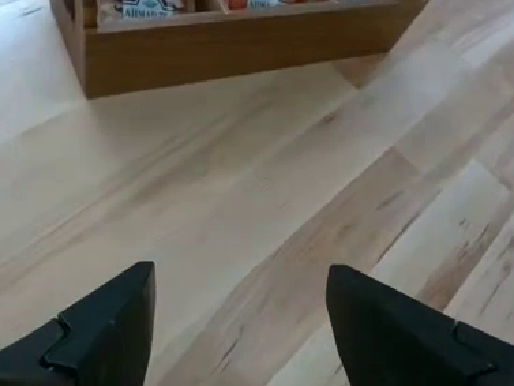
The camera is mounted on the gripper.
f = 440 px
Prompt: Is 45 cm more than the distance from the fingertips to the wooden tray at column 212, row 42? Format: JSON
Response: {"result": true}

